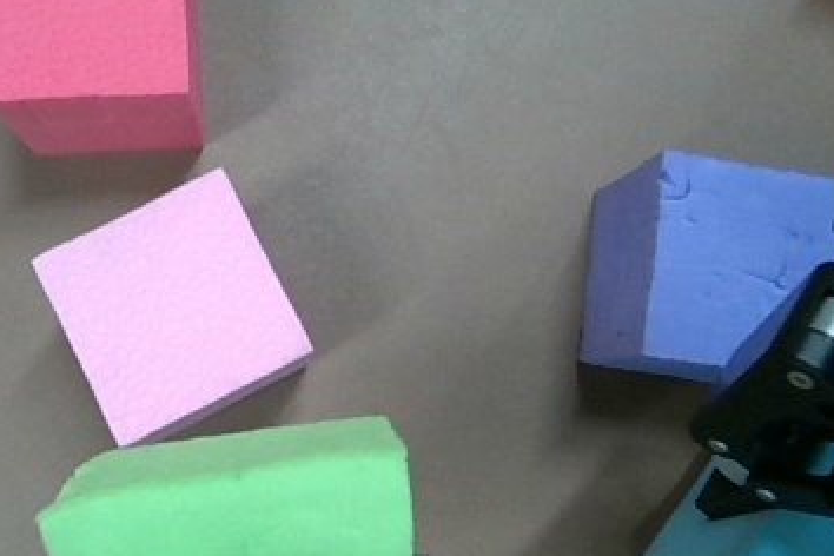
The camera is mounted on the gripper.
- Does the purple block at (703, 243) fall inside the right half of the frame?
= yes
- If you faced the camera, which of your ears, right or left, would be nearer to the purple block at (703, 243)?
= left
